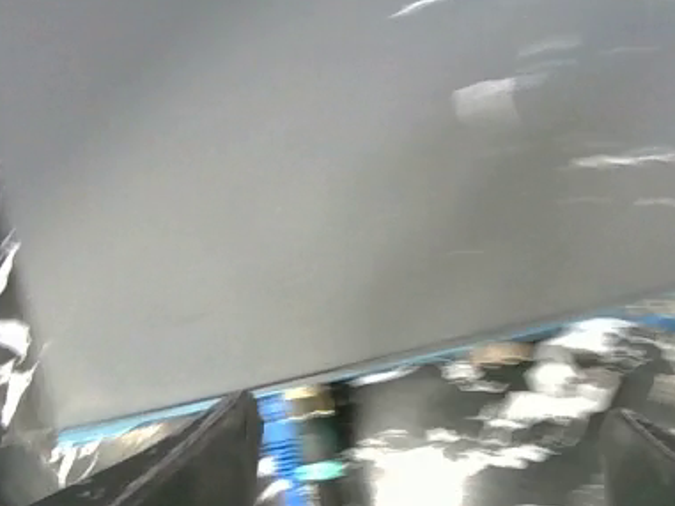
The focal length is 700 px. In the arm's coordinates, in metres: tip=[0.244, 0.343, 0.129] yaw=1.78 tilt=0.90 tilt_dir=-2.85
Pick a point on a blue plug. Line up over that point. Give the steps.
Blue plug: pixel (282, 430)
Where the gripper would land: (461, 394)
Gap right in the image: about -0.063 m
Gap up in the image: about -0.011 m
Image right, in the arm's axes = (cos(yaw), sin(yaw)) = (cos(1.78), sin(1.78)) = (-0.208, 0.978)
Image up, in the arm's axes = (-sin(yaw), cos(yaw)) = (-0.978, -0.208)
Move = gap right * image right + gap up * image up = -0.063 * (-0.208, 0.978) + (-0.011) * (-0.978, -0.208) = (0.024, -0.059) m
Goal = tip + move = (0.244, 0.343) + (0.024, -0.059) = (0.268, 0.284) m
Length of the move = sqrt(0.024^2 + (-0.059)^2) = 0.064 m
Already lined up (within 0.02 m)? 0.064 >= 0.02, so no
